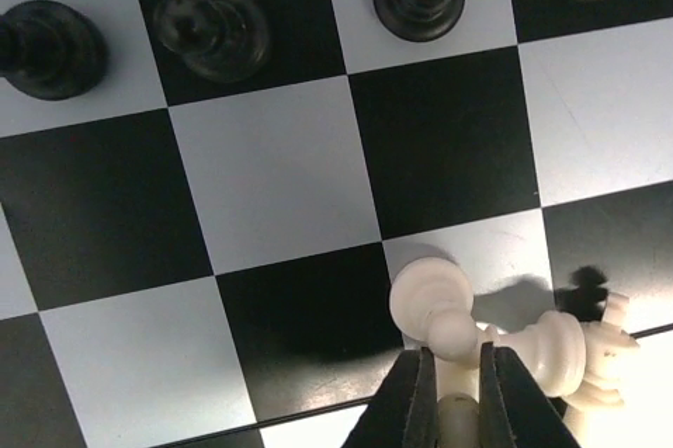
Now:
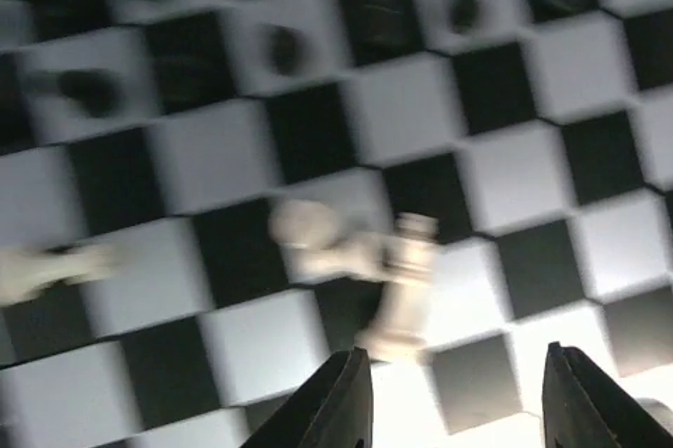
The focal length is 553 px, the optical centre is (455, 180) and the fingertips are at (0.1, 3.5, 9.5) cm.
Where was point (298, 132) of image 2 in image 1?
[425, 144]
